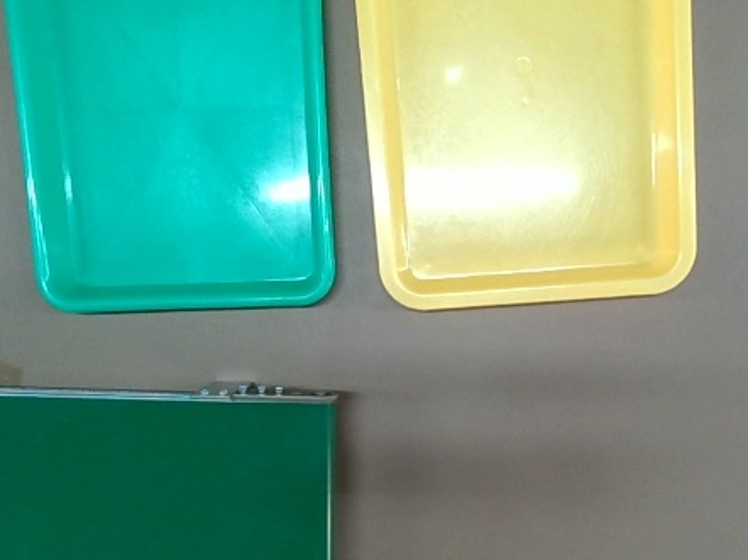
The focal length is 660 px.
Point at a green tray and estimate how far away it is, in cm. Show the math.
Location: (170, 85)
Edges: (21, 130), (325, 115)
Size in pixels = sqrt((325 - 21)^2 + (130 - 115)^2) = 304 px
True size ≈ 25.2 cm
Depth = focal length * true size / size in pixels = 660 * 25.2 / 304 = 54.7 cm
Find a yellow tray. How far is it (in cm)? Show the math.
Location: (527, 65)
Edges: (367, 126), (692, 119)
Size in pixels = sqrt((692 - 367)^2 + (126 - 119)^2) = 325 px
True size ≈ 26.5 cm
Depth = focal length * true size / size in pixels = 660 * 26.5 / 325 = 53.8 cm
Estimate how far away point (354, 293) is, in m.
0.573
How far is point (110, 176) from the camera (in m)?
0.560
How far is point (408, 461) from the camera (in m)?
0.593
